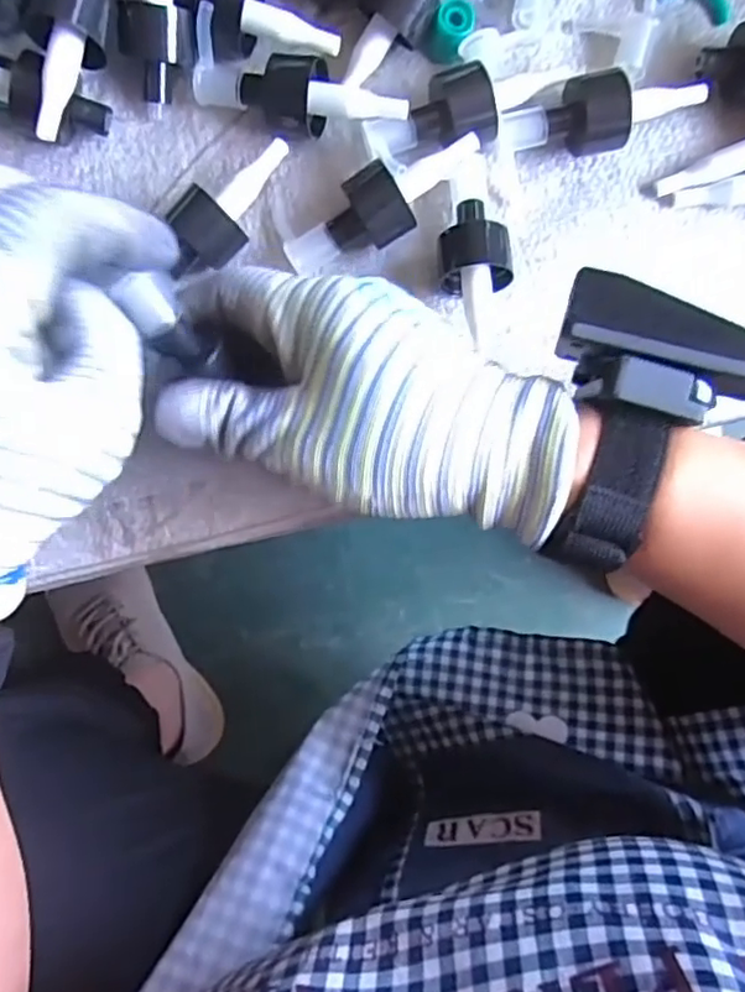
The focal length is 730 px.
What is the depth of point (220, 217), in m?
0.291
